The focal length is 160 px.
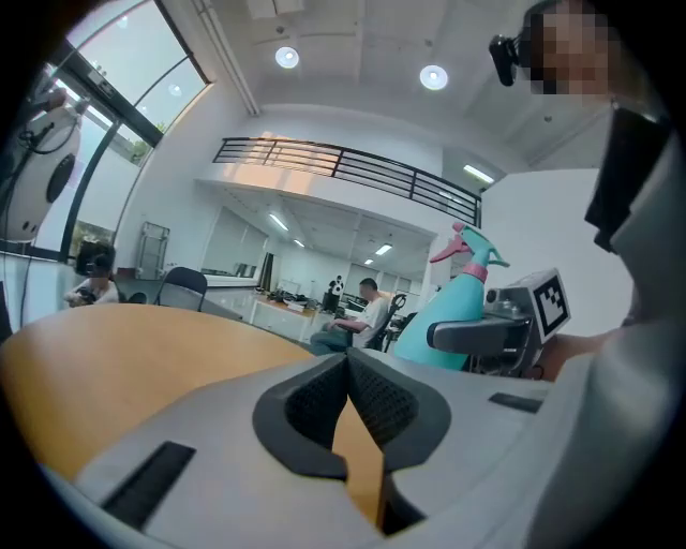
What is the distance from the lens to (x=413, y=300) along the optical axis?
218.75 inches

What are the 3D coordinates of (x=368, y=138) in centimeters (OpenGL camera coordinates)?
(50.1, 286.3, -287.3)

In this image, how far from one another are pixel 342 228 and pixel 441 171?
2766 mm

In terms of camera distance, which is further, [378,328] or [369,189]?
[369,189]

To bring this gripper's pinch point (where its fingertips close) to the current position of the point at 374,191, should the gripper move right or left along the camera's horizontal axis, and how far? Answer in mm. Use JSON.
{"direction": "right", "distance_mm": 501}

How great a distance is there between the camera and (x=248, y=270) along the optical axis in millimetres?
6340

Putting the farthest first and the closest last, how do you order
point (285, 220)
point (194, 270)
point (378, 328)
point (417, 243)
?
point (285, 220) > point (417, 243) > point (378, 328) > point (194, 270)

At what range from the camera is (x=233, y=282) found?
5.32 metres

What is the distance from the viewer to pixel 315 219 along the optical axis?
411.1cm

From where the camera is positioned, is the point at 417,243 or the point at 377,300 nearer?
the point at 377,300

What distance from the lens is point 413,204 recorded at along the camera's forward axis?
8.465ft

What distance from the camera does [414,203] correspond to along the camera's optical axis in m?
2.58

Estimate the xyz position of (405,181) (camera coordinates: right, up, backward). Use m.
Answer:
(1.167, 1.745, -2.767)

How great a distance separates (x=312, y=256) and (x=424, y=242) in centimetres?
489.3

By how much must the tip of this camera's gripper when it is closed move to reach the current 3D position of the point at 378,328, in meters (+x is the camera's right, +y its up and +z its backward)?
(0.386, -0.592, -1.683)

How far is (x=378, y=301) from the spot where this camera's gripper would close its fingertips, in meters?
1.76

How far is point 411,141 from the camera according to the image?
9.569ft

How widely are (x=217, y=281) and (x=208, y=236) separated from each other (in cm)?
158.6

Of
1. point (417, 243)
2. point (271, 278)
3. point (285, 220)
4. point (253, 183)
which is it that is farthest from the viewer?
point (271, 278)

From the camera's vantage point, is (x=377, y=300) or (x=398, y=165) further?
(x=398, y=165)

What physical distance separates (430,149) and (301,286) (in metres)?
6.59

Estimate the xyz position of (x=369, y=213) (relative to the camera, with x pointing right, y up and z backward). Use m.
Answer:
(0.413, 0.992, -2.628)

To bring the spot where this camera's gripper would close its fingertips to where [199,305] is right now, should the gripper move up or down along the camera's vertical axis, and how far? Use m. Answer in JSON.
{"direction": "down", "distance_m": 0.248}

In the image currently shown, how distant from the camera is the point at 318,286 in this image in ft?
23.11

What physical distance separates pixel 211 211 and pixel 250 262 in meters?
3.16

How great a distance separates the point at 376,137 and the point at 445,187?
180.9cm

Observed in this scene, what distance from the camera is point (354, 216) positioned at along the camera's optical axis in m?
3.39
